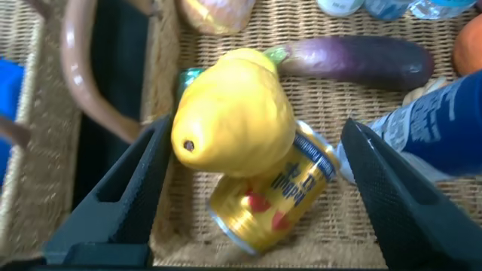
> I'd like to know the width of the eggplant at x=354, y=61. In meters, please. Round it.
My estimate is 0.04 m.
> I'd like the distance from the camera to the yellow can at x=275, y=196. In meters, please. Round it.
Looks like 0.16 m.
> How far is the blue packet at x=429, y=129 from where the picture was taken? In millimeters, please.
118 mm, roughly.
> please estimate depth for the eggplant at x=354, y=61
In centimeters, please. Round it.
22 cm from the camera.
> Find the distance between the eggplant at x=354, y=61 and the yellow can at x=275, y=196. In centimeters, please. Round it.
It's about 14 cm.
